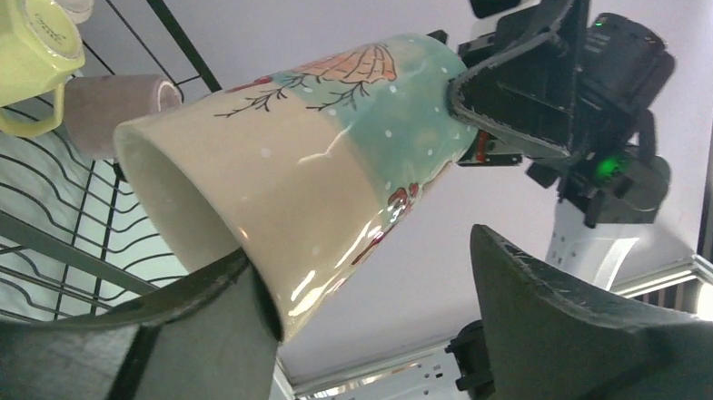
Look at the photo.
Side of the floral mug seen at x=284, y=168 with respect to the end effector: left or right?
left

